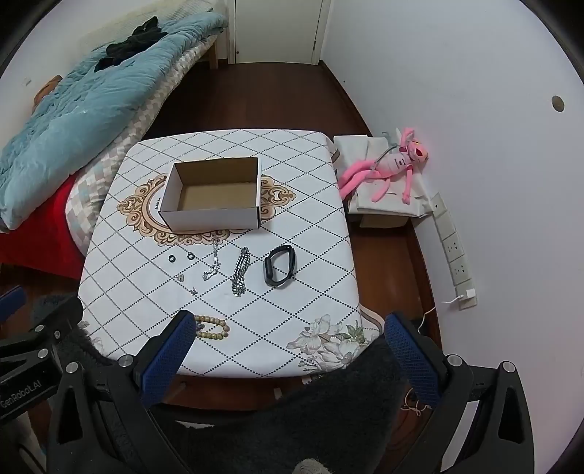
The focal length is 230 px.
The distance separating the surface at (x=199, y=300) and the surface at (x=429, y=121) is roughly 96.2cm.
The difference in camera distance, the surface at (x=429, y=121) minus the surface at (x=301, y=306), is 29.3cm.
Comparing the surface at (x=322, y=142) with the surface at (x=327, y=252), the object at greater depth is the surface at (x=322, y=142).
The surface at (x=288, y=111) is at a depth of 129.9cm.
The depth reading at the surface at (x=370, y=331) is 38.8cm.
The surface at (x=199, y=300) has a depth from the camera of 34.8cm.
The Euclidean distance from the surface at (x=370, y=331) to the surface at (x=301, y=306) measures 15.0cm.
